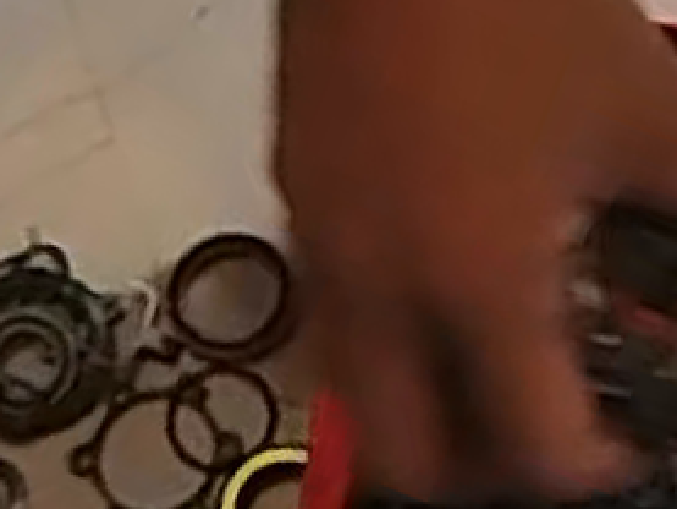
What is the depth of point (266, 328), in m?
0.602
